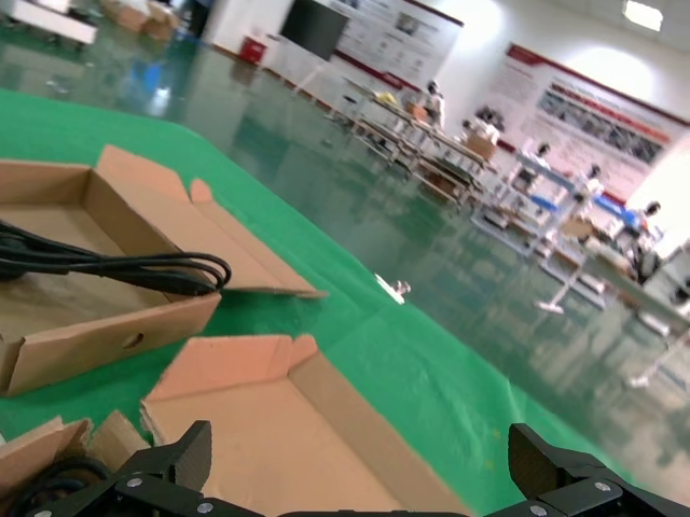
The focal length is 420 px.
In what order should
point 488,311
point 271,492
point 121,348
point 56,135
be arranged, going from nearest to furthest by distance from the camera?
point 271,492, point 121,348, point 56,135, point 488,311

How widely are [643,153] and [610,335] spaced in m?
2.241

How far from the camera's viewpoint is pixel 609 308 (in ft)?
13.505

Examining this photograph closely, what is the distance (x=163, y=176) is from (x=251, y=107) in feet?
14.566

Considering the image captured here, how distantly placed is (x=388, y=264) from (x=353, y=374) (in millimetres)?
2399

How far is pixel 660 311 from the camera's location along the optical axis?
8.237 feet

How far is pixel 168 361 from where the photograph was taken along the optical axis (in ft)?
1.239

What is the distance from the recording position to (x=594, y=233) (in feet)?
10.064

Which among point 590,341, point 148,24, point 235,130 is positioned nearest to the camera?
point 590,341

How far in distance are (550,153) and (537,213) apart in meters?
0.740

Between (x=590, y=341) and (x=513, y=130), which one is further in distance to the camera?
(x=513, y=130)

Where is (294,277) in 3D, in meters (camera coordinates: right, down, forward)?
(-0.075, 0.024, 0.607)

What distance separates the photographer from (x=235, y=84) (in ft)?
17.144

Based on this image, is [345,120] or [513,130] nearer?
[513,130]

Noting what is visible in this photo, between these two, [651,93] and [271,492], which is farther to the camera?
[651,93]

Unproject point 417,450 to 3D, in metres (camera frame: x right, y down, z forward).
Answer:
(0.073, 0.197, 0.434)

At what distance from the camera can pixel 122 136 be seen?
0.749 metres

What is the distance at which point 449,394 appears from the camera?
1.793 feet

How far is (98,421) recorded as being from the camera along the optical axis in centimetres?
30.1

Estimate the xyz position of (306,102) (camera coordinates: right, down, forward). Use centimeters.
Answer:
(-58.1, -226.9, 606.3)

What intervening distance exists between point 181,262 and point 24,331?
13.0cm

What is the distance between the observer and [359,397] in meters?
0.430

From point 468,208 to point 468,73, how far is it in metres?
1.768
